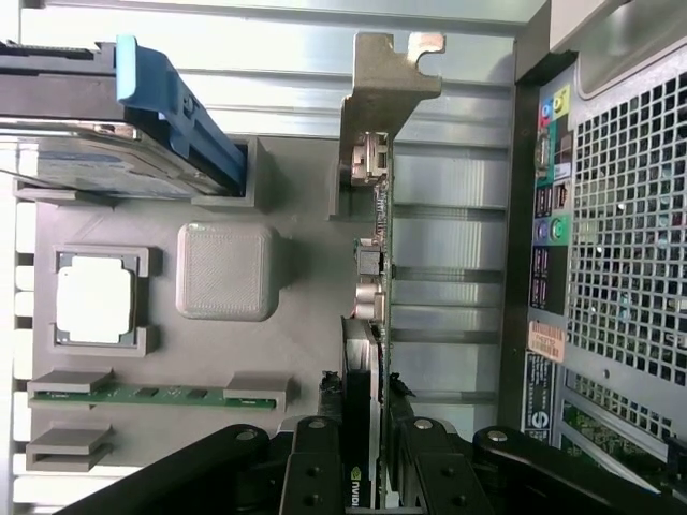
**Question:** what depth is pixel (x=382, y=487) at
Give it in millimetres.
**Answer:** 129 millimetres.

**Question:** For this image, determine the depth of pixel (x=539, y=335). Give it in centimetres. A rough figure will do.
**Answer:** 24 centimetres.

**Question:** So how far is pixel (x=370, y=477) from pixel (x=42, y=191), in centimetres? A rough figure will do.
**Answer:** 21 centimetres.

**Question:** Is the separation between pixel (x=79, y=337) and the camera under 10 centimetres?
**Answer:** No.

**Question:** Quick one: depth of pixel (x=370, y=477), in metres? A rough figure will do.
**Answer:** 0.13 metres.

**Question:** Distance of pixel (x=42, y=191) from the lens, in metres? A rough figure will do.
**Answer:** 0.22 metres.

